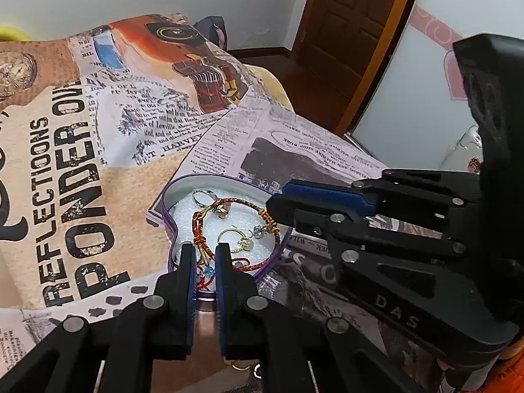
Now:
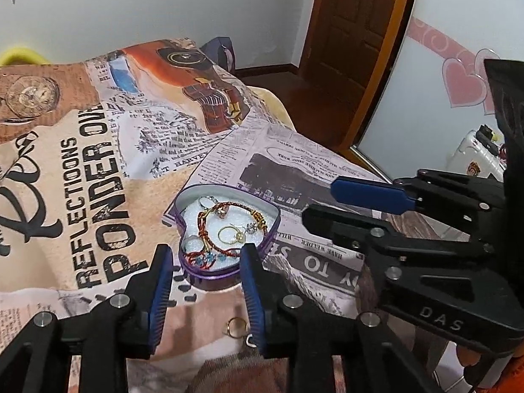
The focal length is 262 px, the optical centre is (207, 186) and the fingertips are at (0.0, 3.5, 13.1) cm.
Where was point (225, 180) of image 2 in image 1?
[223, 169]
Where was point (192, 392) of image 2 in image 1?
out of view
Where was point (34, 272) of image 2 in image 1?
out of view
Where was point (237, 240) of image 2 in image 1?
[242, 247]
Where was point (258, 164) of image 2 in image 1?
[262, 150]
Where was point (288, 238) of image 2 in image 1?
[301, 242]
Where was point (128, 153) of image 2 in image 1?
[106, 135]
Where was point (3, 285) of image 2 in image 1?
out of view
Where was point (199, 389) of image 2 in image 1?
out of view
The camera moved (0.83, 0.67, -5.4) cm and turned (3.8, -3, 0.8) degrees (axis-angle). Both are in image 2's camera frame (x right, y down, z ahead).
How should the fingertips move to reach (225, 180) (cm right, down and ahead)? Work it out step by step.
In image 1: (223, 169)
Lens distortion: small
With the camera's turn undone = (223, 169) rotated by (-3.8, 3, -0.8) degrees = (237, 186)
Shift in x = 237 - 225 = 12 px
Pixels from centre = 237 - 207 = 30 px
Depth = (focal length * move right - pixels from centre * move ahead) / shift = (262 * 0.83 - 30 * (-5.4)) / 12 = (217.46 - (-162)) / 12 = 379.46 / 12 = 31.6 cm
Right of the camera = (x - centre x) * depth / focal length = (225 - 207) * 31.6 / 262 = 2.2 cm
Down from the camera = (y - centre y) * depth / focal length = (180 - 186) * 31.6 / 262 = -0.7 cm
From the fingertips = (right, down, depth) - fingertips = (2.2, -0.7, 31.6) - (0.0, 3.5, 13.1) = (2.2, -4.2, 18.5) cm
Between the fingers? no
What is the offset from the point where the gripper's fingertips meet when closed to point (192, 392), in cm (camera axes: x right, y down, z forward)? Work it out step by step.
In image 1: out of view, so can't triangulate
Estimated depth: about 14.3 cm
Right of the camera: about -1.1 cm
Down from the camera: about 14.7 cm
From the fingertips = (right, down, depth) - fingertips = (-1.1, 14.7, 14.3) - (0.0, 3.5, 13.1) = (-1.1, 11.2, 1.2) cm
Between the fingers? no
